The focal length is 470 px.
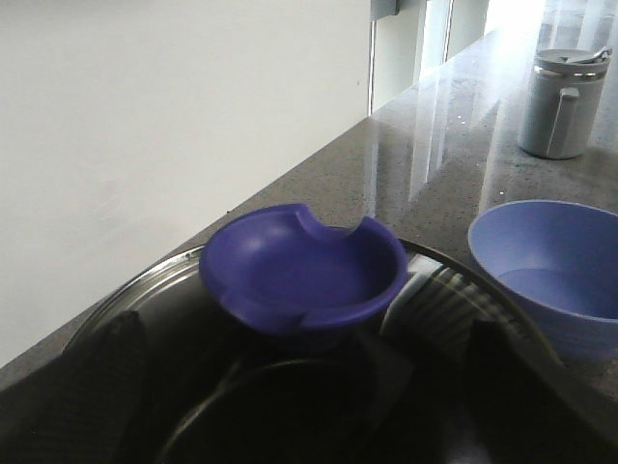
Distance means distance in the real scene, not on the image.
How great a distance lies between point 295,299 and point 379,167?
49.4 centimetres

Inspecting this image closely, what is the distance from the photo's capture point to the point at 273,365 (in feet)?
0.658

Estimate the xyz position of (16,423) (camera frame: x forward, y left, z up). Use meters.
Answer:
(0.069, 0.042, -0.030)

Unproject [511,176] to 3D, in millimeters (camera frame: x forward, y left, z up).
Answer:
(586, -247, 44)

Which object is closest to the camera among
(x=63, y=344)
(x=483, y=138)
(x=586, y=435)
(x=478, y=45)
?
(x=586, y=435)

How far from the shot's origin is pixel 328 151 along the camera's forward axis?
66.0 cm

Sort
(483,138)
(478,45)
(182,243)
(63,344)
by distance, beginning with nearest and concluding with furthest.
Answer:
(63,344), (182,243), (483,138), (478,45)

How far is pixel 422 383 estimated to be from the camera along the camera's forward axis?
174 millimetres

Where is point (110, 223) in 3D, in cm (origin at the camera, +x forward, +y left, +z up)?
(39.1, 16.2, -0.9)

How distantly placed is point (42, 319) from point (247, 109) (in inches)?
10.71

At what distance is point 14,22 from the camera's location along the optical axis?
0.951 feet

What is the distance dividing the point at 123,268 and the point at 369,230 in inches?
12.70

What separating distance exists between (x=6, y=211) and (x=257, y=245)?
24.4 centimetres

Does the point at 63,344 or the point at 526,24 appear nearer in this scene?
the point at 63,344

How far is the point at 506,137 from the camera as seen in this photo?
685 millimetres

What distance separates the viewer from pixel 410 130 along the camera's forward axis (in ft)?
2.348

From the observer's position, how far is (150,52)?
0.379 m

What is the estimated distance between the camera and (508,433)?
0.308 feet

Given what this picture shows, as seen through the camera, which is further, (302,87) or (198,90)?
(302,87)

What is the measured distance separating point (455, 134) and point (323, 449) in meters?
0.598

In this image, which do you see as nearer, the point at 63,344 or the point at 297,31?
the point at 63,344

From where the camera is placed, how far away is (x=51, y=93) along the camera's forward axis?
321mm

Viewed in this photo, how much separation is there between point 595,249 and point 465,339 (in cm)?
28.7
